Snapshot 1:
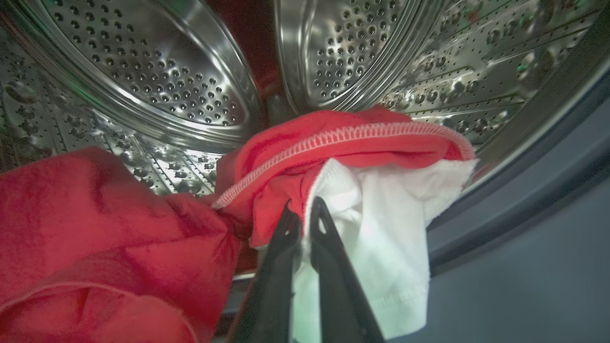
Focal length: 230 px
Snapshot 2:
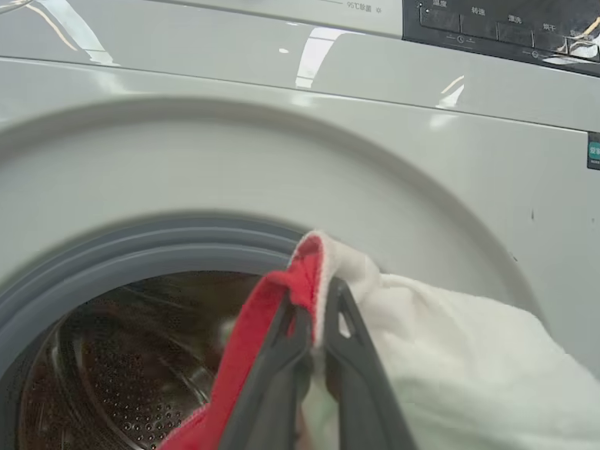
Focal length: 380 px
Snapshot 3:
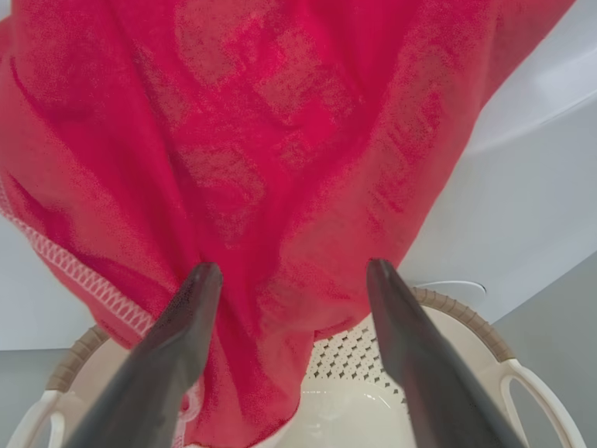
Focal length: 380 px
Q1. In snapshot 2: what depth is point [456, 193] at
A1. Looks like 23.5cm.

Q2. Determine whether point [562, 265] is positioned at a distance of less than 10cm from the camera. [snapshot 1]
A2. No

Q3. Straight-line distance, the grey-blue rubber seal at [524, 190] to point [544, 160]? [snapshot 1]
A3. Best guess: 3.2cm.

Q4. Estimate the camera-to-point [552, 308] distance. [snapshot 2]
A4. Somewhere near 24.1cm.

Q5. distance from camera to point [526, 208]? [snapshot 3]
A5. Somewhere near 27.1cm.

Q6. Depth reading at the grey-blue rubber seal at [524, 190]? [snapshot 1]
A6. 21.6cm from the camera.

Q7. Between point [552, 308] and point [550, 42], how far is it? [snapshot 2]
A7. It comes to 17.7cm.

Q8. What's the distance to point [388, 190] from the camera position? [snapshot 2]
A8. Estimated at 24.1cm.

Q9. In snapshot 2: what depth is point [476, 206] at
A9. Approximately 23.6cm.

